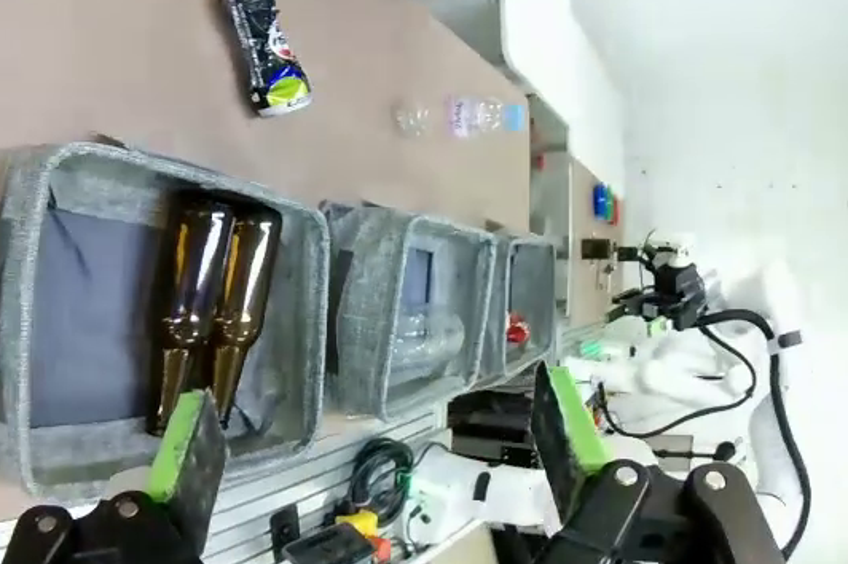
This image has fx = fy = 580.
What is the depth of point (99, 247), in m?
0.41
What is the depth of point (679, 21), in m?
2.51
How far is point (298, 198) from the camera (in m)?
0.61
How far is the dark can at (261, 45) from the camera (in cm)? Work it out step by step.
Physical size ≈ 4.7 cm
Edge pixels: (237, 54), (286, 38)
Size in pixels = √((286 − 237)² + (54 − 38)²) = 52 px
Depth = focal length × physical size ÷ size in pixels = 580 × 4.7 ÷ 52 = 52.4 cm
